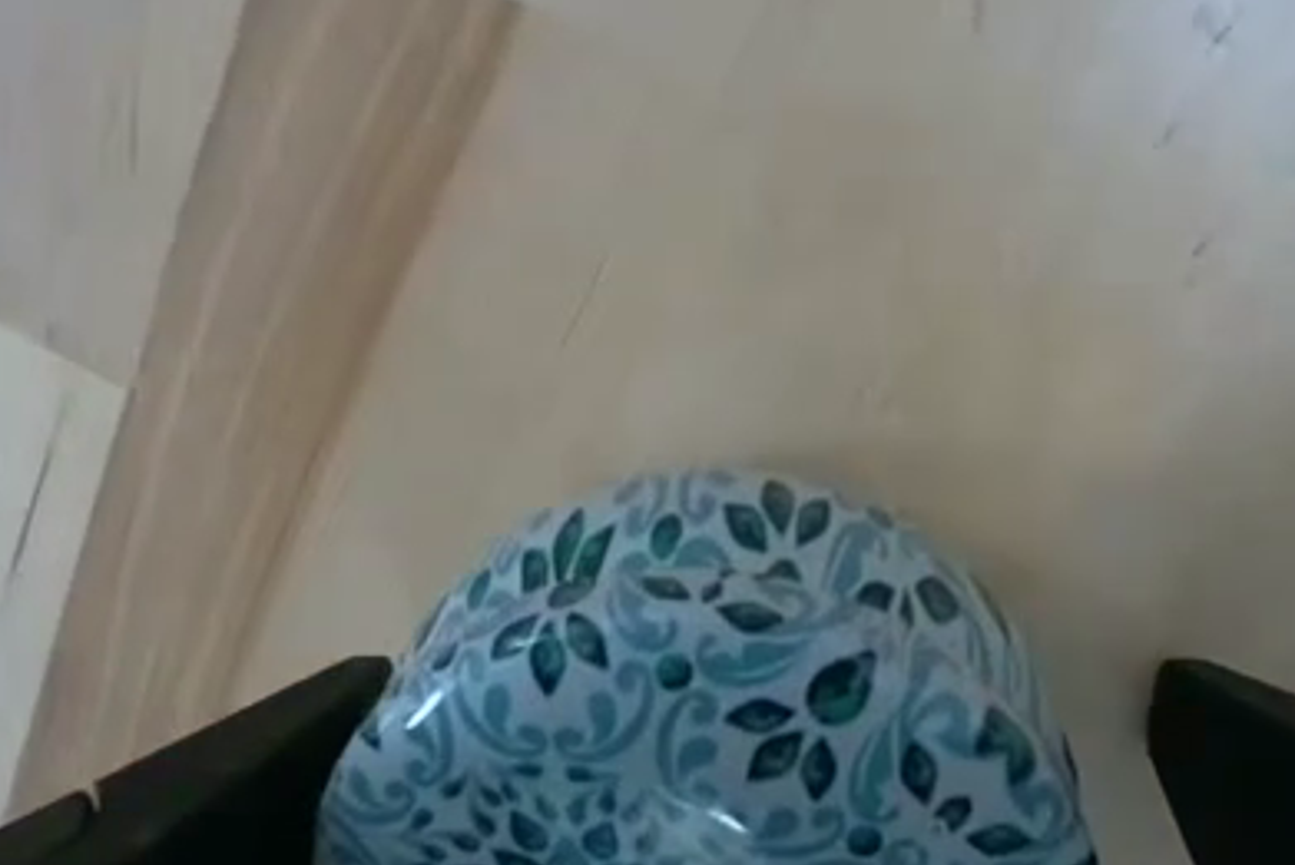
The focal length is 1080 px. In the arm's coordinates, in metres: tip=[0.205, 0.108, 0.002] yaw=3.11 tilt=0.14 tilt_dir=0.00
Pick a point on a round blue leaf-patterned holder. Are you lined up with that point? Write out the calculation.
Round blue leaf-patterned holder: at (710, 853)
Where the gripper would land: (784, 701)
Offset right in the picture ≈ -0.003 m
Offset up in the picture ≈ 0.007 m, ignoring height (the point only appears below the landing spot because of the viewpoint)
Picture right, in the arm's axes = (cos(yaw), sin(yaw)) = (cos(3.11), sin(3.11)) = (-1.000, 0.032)
Picture up, in the arm's axes = (-sin(yaw), cos(yaw)) = (-0.032, -1.000)
Move = offset right * picture right + offset up * picture up = -0.003 * (-1.000, 0.032) + 0.007 * (-0.032, -1.000) = (0.003, -0.007) m
Goal = tip + move = (0.205, 0.108) + (0.003, -0.007) = (0.208, 0.101) m
Distance to move = sqrt(0.003^2 + (-0.007)^2) = 0.008 m
Lined up (within 0.02 m)? 0.008 < 0.02, so yes
